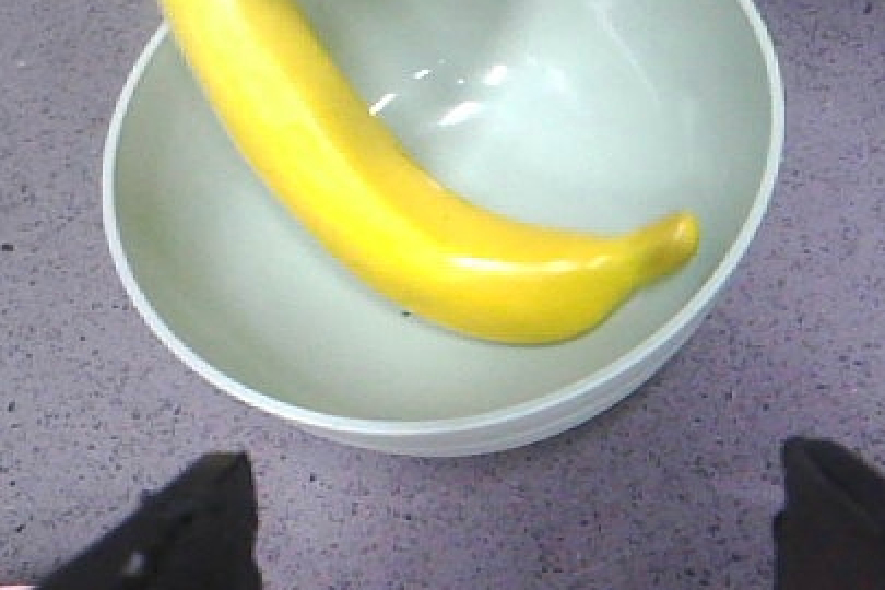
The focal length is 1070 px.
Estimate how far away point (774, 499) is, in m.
0.336
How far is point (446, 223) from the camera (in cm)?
32.3
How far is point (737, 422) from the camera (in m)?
0.349
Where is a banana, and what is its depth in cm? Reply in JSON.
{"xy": [490, 276], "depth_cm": 31.8}
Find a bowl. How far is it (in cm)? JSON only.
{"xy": [553, 46], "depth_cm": 38.8}
